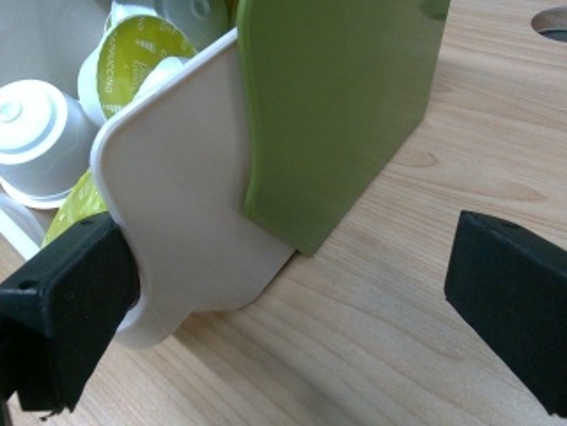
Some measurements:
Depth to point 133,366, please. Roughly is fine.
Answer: approximately 16 centimetres
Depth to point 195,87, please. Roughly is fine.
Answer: approximately 7 centimetres
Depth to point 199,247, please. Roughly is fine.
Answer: approximately 10 centimetres
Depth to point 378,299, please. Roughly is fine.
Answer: approximately 17 centimetres
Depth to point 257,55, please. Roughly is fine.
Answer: approximately 8 centimetres
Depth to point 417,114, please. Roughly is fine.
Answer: approximately 22 centimetres
